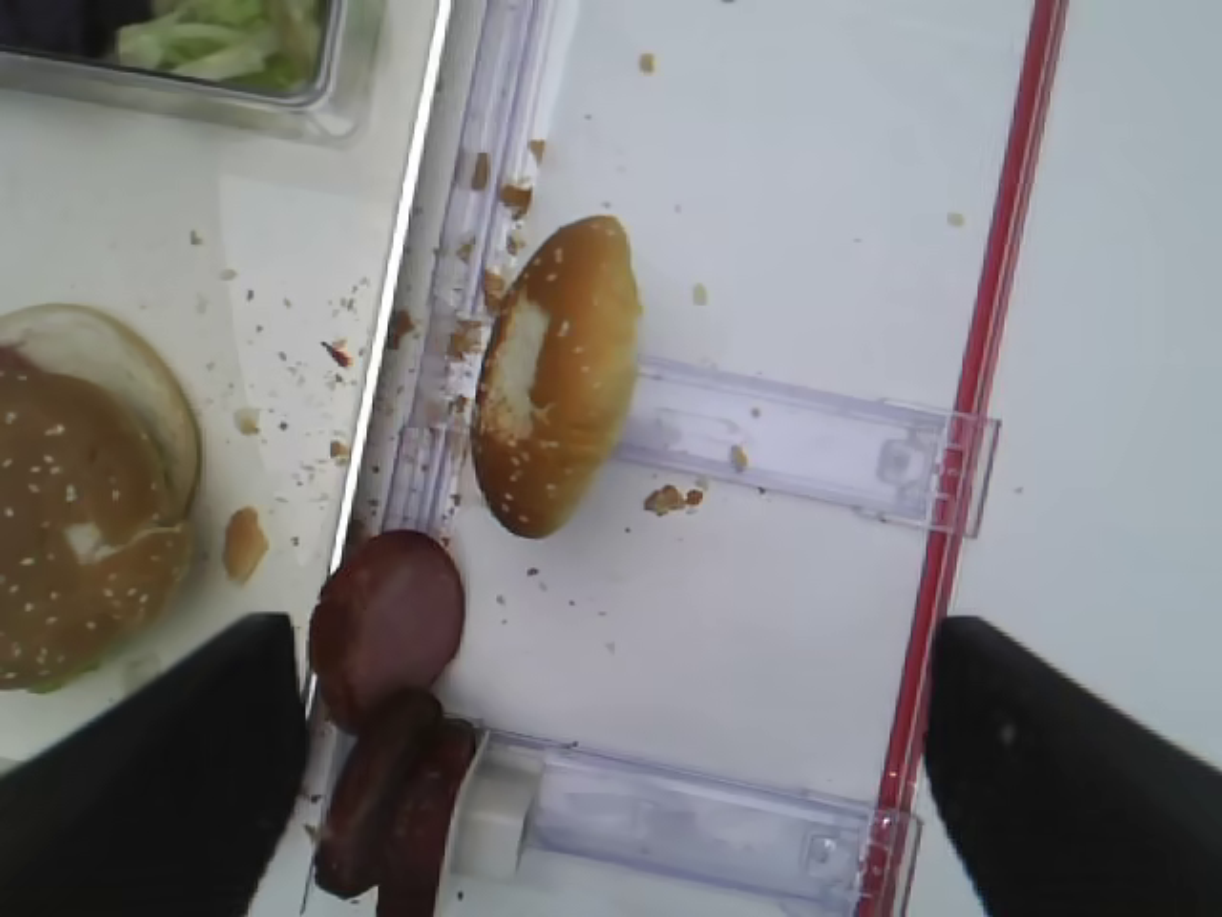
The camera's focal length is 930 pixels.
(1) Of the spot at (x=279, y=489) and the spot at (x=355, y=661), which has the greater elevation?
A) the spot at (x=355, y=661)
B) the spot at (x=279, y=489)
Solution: A)
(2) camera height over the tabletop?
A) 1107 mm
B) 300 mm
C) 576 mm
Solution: B)
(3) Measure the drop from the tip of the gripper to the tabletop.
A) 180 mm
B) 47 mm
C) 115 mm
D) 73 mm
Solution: A)
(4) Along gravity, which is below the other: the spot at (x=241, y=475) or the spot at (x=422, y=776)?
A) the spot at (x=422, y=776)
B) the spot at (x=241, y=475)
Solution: B)
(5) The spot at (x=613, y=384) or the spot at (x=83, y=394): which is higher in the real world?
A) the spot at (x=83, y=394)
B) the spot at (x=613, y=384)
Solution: B)
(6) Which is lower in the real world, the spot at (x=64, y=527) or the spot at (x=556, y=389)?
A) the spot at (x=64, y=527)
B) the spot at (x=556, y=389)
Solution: A)
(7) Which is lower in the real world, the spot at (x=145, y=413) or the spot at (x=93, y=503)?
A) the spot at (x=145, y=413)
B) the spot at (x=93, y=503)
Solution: A)
